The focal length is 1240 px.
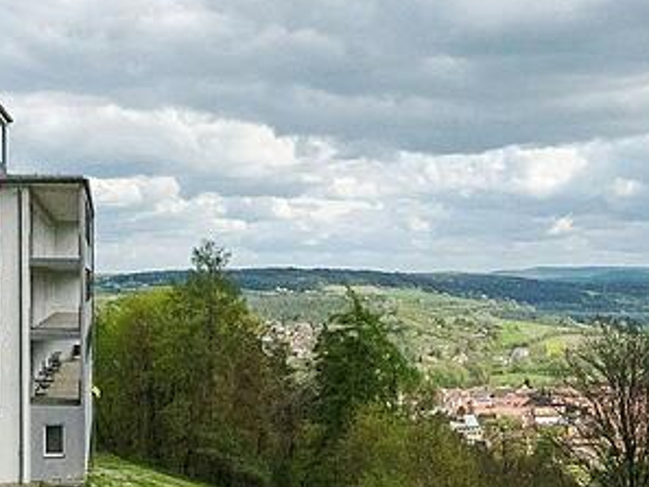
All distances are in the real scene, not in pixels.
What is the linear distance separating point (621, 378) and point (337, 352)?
22.5 m

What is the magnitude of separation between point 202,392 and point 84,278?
15.3 meters

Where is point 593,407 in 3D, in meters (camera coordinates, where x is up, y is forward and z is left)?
(-3.80, 29.71, -6.18)

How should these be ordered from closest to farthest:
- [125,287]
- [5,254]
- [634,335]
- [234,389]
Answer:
[634,335] < [5,254] < [234,389] < [125,287]

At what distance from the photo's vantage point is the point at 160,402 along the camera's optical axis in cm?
5252

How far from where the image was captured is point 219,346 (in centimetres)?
5174

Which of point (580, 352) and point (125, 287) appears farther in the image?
point (125, 287)

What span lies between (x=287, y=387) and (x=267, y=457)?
3.59 metres

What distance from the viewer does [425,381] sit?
54574 mm

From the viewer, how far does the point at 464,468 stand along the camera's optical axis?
3855 centimetres

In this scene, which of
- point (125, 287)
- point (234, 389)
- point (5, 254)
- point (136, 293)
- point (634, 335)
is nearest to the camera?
point (634, 335)

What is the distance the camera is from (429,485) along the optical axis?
3822 centimetres

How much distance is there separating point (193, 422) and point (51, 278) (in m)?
12.1

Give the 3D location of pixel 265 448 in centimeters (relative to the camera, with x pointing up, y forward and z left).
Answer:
(-832, 5033, 243)

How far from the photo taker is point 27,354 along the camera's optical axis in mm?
34956

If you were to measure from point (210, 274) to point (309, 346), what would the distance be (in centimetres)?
528

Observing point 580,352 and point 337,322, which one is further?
point 337,322

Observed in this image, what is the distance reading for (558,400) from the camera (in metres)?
30.8

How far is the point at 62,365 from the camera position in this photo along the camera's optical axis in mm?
44037

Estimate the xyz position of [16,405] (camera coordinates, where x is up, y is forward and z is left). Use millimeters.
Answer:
(-4585, 34345, 8706)

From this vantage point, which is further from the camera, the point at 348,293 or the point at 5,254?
the point at 348,293

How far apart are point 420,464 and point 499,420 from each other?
4074mm

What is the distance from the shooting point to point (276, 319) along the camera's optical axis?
2456 inches
